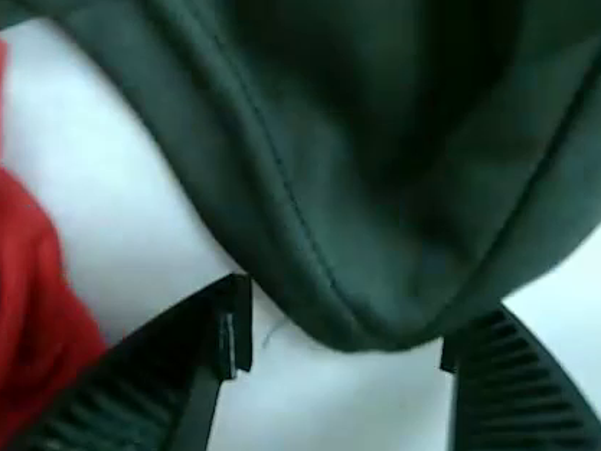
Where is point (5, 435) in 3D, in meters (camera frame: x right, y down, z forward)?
(-0.048, 0.034, 0.107)

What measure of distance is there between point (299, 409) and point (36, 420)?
7.1 centimetres

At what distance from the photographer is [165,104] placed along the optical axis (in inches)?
4.68

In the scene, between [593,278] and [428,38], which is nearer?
[428,38]

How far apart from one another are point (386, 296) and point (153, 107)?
57mm

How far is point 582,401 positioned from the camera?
0.092 metres

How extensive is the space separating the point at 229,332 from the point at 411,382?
0.047 metres

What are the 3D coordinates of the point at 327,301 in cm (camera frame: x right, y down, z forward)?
(0.5, 1.5, 12.6)

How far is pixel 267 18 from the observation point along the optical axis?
113 mm

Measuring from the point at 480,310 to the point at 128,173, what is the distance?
7.0cm

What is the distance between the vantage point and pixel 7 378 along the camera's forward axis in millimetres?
108

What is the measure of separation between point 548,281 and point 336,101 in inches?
2.26

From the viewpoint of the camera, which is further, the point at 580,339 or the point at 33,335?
the point at 580,339

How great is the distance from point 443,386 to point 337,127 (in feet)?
0.208

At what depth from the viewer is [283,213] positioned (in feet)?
0.402

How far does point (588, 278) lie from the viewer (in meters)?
0.133

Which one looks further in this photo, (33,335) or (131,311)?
(131,311)

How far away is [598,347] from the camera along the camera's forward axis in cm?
14.0

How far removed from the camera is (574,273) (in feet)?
0.436

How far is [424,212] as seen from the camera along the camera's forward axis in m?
0.119

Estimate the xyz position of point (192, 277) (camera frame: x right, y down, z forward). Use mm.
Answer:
(-23, 11, 136)
